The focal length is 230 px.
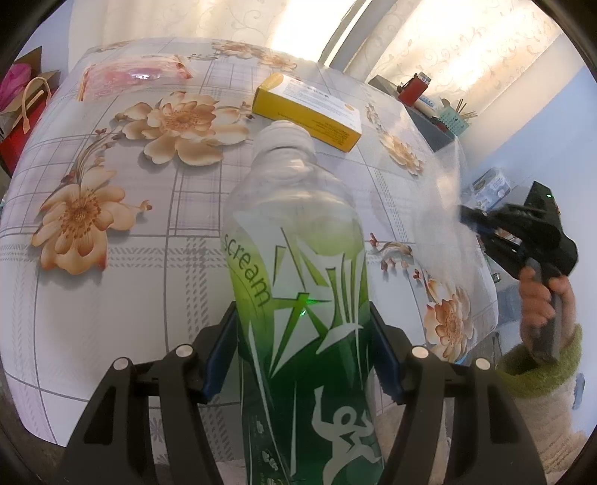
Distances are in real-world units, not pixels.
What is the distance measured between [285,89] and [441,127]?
4.069 ft

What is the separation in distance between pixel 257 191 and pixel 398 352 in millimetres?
89

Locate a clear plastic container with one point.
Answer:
(444, 220)

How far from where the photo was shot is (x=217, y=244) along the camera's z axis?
134 mm

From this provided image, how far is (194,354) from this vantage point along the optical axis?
69 millimetres

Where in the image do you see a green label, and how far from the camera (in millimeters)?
[299, 280], 84 millimeters

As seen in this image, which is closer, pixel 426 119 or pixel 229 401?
pixel 229 401

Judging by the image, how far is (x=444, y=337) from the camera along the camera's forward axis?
18.1cm

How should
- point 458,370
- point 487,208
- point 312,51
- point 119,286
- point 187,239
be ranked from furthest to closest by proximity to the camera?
point 487,208, point 312,51, point 187,239, point 119,286, point 458,370

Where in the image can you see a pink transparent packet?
(131,75)

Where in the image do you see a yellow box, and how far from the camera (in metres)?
(308,112), 0.202 metres

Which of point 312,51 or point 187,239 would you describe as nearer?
point 187,239

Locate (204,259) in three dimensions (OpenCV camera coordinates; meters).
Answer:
(-0.056, 0.007, 0.127)

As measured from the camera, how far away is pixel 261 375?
75 millimetres

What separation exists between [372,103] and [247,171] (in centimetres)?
36.2

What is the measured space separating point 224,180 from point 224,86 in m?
0.161

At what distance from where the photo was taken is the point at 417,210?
25.5 cm

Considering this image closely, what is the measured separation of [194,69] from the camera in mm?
214

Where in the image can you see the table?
(93, 299)

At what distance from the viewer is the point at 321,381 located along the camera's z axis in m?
0.071

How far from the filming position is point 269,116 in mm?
208

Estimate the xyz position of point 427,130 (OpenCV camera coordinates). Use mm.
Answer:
(676, -619, 956)
